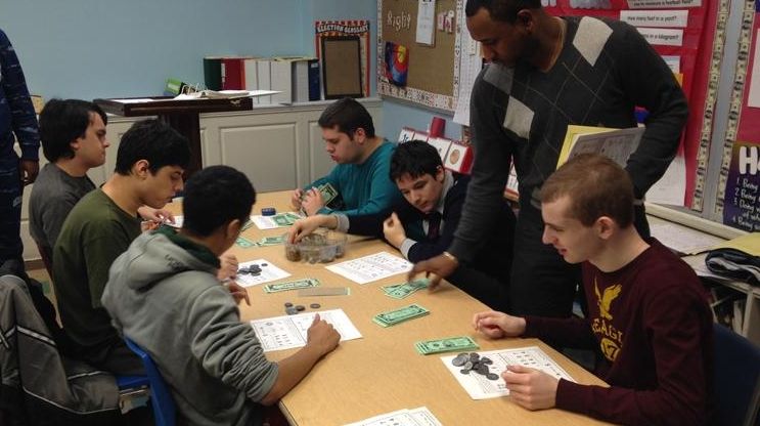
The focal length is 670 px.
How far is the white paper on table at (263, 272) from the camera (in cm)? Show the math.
Edges: (236, 282), (288, 272)
Physical span ~ 17.3 cm
Span in the image = sqrt((288 - 236)**2 + (282 - 272)**2) = 53 px
Distance from the camera = focal length * physical span / span in the image = 670 * 17.3 / 53 = 218.7 cm
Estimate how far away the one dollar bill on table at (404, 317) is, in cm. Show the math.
Edges: (375, 322), (426, 309)
Physical span ~ 14.7 cm
Span in the image = sqrt((426 - 375)**2 + (322 - 309)**2) = 53 px
Distance from the camera = focal length * physical span / span in the image = 670 * 14.7 / 53 = 185.8 cm
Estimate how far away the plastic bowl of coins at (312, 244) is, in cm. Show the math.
Edges: (285, 248), (346, 244)
Physical span ~ 21.7 cm
Span in the image = sqrt((346 - 285)**2 + (248 - 244)**2) = 61 px
Distance from the camera = focal length * physical span / span in the image = 670 * 21.7 / 61 = 238.3 cm
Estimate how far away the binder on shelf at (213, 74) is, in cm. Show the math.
Edges: (212, 57), (212, 90)
Physical span ~ 23.7 cm
Span in the image = 90 - 57 = 33 px
Distance from the camera = focal length * physical span / span in the image = 670 * 23.7 / 33 = 481.2 cm
